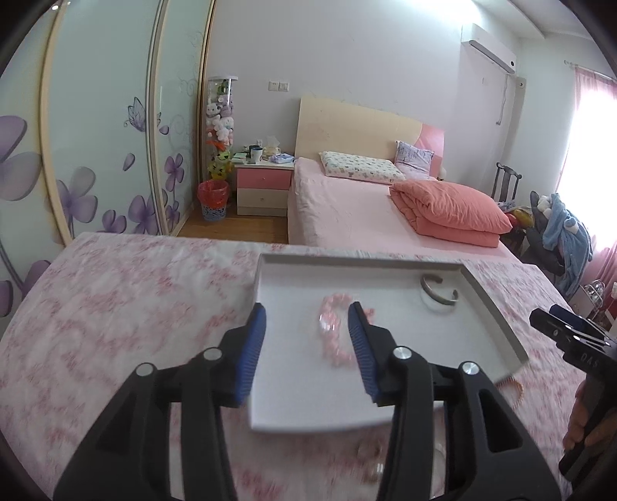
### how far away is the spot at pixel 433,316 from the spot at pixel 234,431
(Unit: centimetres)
Approx. 27.0 cm

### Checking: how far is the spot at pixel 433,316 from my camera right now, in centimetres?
Approx. 27.7 cm

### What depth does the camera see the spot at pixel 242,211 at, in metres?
Approx. 1.929 m

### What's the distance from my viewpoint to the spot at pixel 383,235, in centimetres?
Approx. 108.7 cm

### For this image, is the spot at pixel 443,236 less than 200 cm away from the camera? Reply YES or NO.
YES

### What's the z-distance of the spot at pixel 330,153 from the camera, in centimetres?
Approx. 185.4 cm

